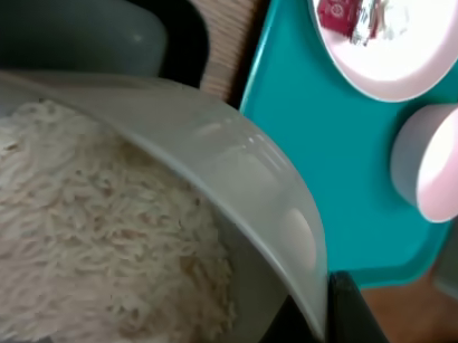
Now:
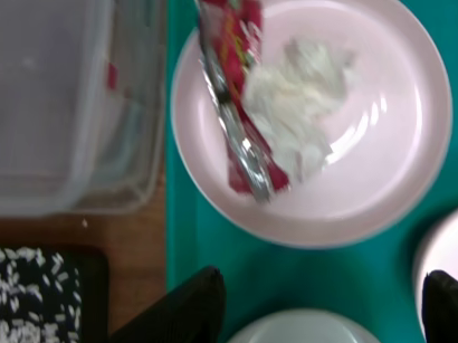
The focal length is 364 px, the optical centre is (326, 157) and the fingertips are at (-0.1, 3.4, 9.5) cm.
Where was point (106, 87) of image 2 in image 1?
out of view
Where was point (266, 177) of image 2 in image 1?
[372, 24]
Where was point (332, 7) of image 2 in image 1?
out of view
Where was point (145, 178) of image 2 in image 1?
out of view
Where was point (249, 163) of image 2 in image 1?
[368, 5]
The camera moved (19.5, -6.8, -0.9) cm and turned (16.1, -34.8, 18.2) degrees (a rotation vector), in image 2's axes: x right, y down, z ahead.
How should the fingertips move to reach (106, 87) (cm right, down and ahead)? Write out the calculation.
Match in image 1: out of view, so can't triangulate
Estimated depth ≈ 16.9 cm
Right of the camera = (x - centre x) × depth / focal length = (106 - 326) × 16.9 / 364 = -10.2 cm
Down from the camera = (y - centre y) × depth / focal length = (87 - 157) × 16.9 / 364 = -3.2 cm
From the fingertips = (right, down, depth) - fingertips = (-10.2, -3.2, 16.9) - (-0.1, 3.4, 9.5) = (-10.1, -6.6, 7.4) cm
Between the fingers? no
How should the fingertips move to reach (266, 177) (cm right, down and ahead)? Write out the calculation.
Match in image 1: (372, 24)
Lens distortion: small
Corrected for the turn = (372, 24) rotated by (-16.1, 34.8, -18.2) degrees = (591, 64)
Shift in x = 591 - 266 = 325 px
Pixels from centre = 591 - 326 = 265 px
Depth = (focal length × move right - pixels from centre × move ahead) / shift = (364 × 19.5 - 265 × (-0.9)) / 325 = (7098 - (-238.5)) / 325 = 7336.5 / 325 = 22.6 cm
Right of the camera = (x - centre x) × depth / focal length = (266 - 326) × 22.6 / 364 = -3.7 cm
Down from the camera = (y - centre y) × depth / focal length = (177 - 157) × 22.6 / 364 = 1.2 cm
From the fingertips = (right, down, depth) - fingertips = (-3.7, 1.2, 22.6) - (-0.1, 3.4, 9.5) = (-3.6, -2.2, 13.1) cm
Between the fingers? no
